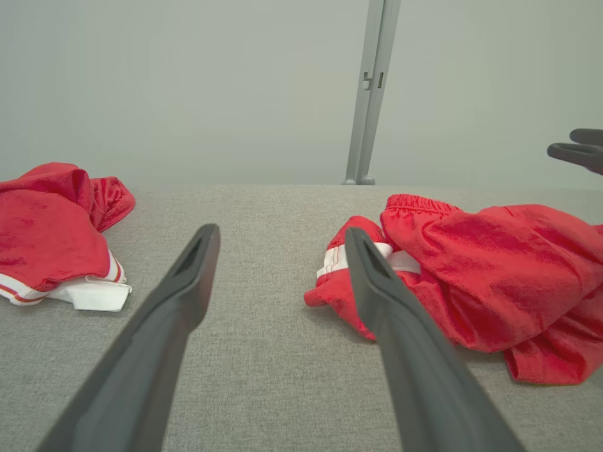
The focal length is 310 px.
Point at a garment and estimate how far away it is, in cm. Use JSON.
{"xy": [526, 286], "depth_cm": 19.3}
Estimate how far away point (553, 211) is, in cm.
22.3
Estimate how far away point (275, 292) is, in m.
0.27
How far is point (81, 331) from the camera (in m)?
0.23
